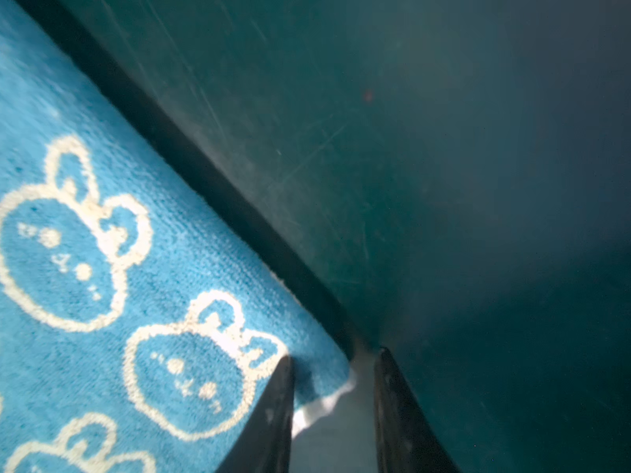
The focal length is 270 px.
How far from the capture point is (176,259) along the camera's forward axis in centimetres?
8.9

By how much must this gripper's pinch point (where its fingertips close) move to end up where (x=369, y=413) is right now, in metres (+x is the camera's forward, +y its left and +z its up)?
(0.013, -0.020, -0.021)

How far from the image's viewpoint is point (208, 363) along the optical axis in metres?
0.100

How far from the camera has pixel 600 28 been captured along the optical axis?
0.070 metres

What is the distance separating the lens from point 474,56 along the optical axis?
7.4 centimetres

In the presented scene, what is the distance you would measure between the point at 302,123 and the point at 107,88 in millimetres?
61

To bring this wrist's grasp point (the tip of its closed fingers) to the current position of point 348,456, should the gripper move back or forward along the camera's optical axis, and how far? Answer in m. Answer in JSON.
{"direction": "forward", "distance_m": 0.019}

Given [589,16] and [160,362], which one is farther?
[160,362]

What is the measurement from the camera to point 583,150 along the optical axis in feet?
0.258

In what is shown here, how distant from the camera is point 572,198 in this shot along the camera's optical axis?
0.083 m

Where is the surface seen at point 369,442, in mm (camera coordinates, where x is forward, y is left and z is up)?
(114, -23, -80)

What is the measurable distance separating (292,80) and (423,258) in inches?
2.73

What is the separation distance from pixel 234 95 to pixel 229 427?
0.112 metres

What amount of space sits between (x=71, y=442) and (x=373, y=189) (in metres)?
0.148

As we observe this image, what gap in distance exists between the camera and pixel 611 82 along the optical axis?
0.073 meters

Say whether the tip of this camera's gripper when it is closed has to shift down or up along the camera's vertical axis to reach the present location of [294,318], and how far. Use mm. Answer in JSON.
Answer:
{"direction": "up", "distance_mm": 19}

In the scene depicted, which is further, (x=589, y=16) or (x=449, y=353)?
(x=449, y=353)

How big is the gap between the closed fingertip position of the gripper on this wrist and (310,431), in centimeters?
3.5

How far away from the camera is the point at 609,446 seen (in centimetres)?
10.7

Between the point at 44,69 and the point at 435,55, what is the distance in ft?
0.370

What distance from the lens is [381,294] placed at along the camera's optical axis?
0.315 ft

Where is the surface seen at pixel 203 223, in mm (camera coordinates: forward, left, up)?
(88, 36, 4)

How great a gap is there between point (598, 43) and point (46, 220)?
176mm

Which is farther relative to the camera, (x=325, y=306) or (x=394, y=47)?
(x=325, y=306)

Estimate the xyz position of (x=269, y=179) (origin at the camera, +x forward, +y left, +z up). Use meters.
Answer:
(0.088, 0.015, 0.018)
